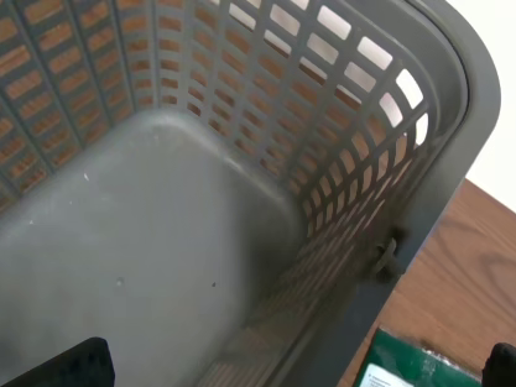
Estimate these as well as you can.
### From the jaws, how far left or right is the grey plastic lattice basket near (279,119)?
left: 2.0 cm

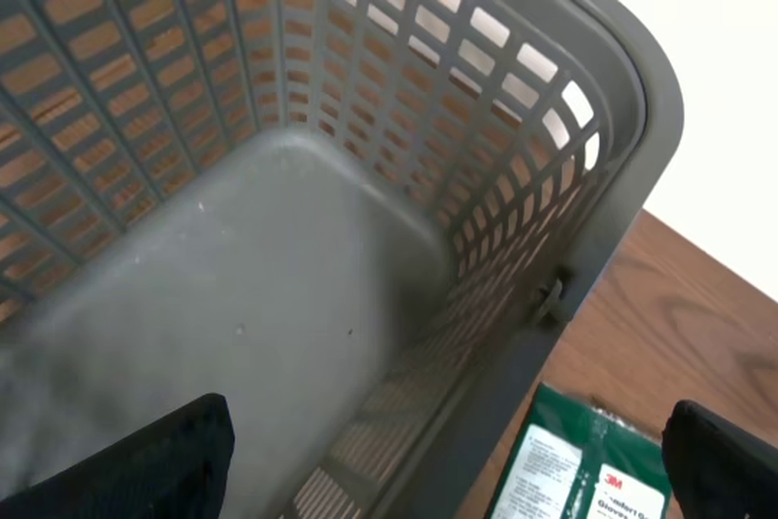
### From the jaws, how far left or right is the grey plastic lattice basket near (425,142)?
left: 2.0 cm

